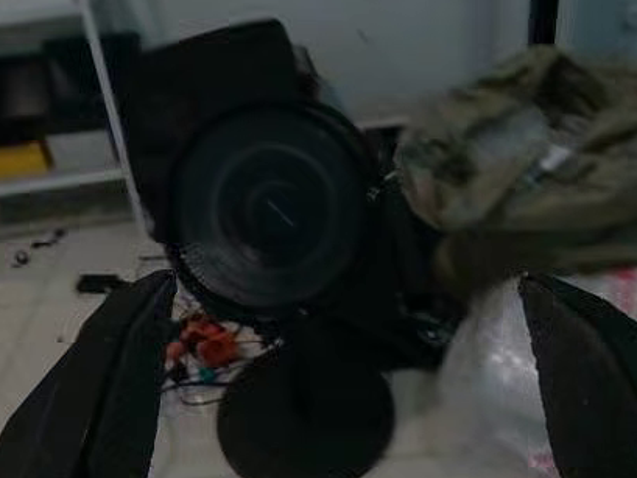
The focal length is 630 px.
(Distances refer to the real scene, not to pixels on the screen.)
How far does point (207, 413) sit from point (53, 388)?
3.680ft

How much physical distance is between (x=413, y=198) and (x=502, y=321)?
0.234 meters

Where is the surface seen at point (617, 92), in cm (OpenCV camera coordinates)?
(48.6, -24.0, 105.4)

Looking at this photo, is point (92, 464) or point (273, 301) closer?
point (92, 464)

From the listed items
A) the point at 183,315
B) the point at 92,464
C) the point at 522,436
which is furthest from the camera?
the point at 183,315

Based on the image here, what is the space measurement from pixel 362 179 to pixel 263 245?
0.532 ft

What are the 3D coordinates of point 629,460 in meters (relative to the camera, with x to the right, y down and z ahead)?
(0.038, 0.027, 0.081)

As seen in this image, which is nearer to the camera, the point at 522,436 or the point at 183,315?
the point at 522,436

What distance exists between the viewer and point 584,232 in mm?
935

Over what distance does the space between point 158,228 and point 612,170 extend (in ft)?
2.054

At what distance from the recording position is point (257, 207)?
34.42 inches

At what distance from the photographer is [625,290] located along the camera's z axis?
36.07 inches

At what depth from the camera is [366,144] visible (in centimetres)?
86.9

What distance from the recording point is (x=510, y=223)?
3.071 feet

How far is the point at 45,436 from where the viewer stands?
7.2cm

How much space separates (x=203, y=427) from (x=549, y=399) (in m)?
1.092

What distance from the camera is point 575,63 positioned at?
109.7 cm

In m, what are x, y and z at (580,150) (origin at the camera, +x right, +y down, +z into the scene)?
(0.384, -0.132, 0.954)

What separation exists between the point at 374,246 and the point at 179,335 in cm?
58.3

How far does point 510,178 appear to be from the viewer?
3.077ft

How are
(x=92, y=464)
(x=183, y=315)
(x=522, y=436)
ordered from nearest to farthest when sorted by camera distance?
(x=92, y=464) < (x=522, y=436) < (x=183, y=315)

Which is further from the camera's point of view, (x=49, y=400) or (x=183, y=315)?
(x=183, y=315)

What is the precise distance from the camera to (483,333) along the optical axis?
102.3 cm
